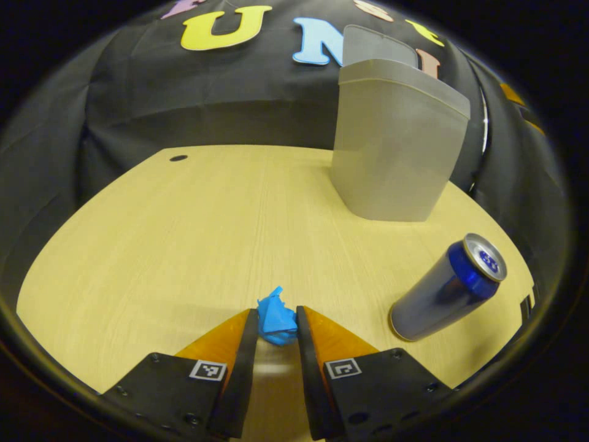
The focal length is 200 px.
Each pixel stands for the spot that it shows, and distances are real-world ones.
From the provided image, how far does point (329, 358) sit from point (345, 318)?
10.4 cm

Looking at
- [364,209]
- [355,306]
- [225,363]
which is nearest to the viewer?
[225,363]

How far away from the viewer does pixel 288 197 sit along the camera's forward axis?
0.359 m

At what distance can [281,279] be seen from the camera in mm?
204

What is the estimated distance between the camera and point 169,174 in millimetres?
413

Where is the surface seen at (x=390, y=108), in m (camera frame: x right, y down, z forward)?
(0.134, -0.169, 0.200)

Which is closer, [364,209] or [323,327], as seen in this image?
[323,327]

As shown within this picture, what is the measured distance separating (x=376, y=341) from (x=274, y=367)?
0.099 meters

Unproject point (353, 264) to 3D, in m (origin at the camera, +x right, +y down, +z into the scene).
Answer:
(0.074, 0.061, 0.232)

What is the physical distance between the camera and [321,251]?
24.8 cm

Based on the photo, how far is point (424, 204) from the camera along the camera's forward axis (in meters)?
0.309

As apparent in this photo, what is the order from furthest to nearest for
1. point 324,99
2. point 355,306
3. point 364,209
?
point 324,99 > point 364,209 > point 355,306

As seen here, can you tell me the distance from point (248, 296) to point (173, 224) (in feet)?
0.583

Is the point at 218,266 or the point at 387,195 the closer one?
the point at 218,266

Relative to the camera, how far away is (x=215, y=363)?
6.0 cm

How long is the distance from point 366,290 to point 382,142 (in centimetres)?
21.9

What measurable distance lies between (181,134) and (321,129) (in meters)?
0.572

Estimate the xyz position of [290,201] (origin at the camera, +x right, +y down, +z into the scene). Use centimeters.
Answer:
(-0.7, -3.9, 34.8)

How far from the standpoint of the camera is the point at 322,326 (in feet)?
0.361

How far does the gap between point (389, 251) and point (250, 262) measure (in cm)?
19.6

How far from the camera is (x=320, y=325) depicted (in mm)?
112

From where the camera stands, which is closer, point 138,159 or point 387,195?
point 387,195

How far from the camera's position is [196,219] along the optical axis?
0.893 feet
